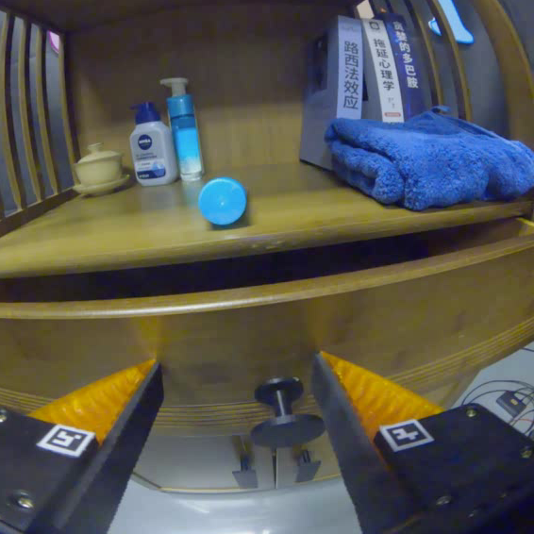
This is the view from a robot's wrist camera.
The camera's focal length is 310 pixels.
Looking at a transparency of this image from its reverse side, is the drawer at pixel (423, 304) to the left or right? Left.
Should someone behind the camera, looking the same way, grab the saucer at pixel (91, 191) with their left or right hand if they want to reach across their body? Right.
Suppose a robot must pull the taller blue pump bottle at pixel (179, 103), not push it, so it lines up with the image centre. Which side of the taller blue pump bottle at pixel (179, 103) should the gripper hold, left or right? Right.
